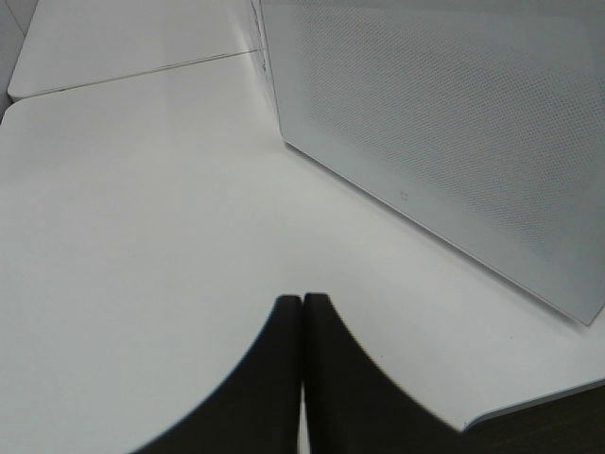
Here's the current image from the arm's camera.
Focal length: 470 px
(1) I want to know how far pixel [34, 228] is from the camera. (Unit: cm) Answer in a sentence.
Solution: I'd estimate 51.6 cm.
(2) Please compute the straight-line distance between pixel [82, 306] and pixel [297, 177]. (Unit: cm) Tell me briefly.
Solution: Approximately 25.1 cm.
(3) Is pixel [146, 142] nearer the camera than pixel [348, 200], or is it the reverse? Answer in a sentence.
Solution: It's pixel [348, 200].
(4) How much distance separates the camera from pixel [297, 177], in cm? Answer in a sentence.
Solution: I'd estimate 52.4 cm.
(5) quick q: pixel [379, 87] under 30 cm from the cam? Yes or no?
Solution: No
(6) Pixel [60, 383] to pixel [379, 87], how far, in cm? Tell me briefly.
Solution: 35.4 cm or so.
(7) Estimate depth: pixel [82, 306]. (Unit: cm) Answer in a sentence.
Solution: The depth is 43.7 cm.
